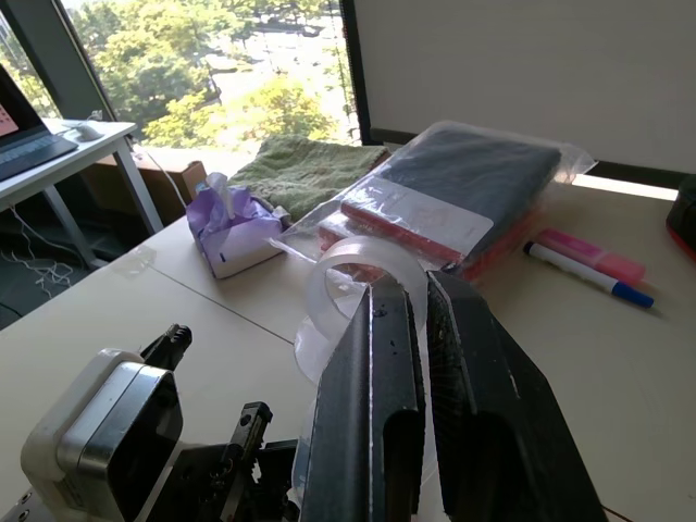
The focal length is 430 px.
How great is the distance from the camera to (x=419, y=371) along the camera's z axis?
0.066 m

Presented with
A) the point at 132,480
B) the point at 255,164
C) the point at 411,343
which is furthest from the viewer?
the point at 255,164

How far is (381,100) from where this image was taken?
2.744 feet

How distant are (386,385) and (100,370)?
0.116 meters

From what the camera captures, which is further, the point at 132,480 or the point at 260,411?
the point at 260,411

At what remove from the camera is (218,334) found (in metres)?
0.419

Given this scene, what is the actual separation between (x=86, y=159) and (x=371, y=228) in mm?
878

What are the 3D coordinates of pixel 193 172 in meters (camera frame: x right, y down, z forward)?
(-0.410, -0.239, 1.213)

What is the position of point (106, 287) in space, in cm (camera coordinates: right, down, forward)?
(-28.1, 3.6, 52.0)

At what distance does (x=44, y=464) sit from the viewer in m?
0.121

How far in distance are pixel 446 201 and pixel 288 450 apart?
0.935 ft

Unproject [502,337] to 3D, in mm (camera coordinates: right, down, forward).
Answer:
(27, 13, 72)

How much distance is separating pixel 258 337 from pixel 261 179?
0.929ft

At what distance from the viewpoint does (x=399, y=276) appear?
117 mm

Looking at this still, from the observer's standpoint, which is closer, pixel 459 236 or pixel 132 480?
pixel 132 480

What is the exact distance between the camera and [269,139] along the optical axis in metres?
0.685

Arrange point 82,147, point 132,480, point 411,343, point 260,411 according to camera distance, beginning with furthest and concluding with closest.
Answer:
1. point 82,147
2. point 260,411
3. point 132,480
4. point 411,343

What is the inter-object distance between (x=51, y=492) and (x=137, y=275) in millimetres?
431

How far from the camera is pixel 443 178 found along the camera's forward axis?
0.439 metres

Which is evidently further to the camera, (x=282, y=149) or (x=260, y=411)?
(x=282, y=149)

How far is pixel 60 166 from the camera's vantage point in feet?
3.256

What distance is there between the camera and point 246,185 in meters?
0.610

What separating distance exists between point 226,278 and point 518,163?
0.330m
